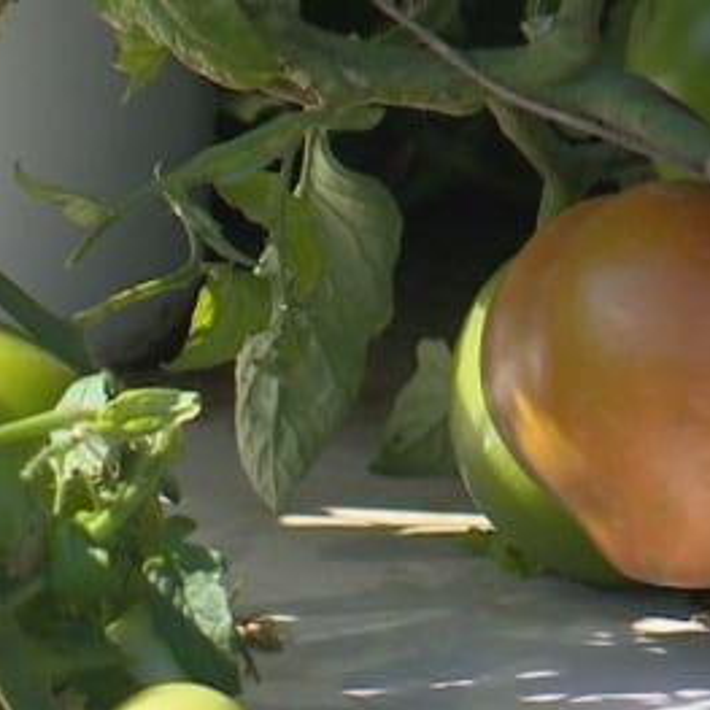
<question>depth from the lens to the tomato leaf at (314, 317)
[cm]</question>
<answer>Roughly 90.2 cm from the viewpoint.</answer>
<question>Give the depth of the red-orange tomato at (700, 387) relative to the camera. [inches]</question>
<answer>I'd say 31.2 in.</answer>
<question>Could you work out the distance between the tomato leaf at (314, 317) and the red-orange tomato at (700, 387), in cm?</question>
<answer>About 13.1 cm, straight-line.</answer>
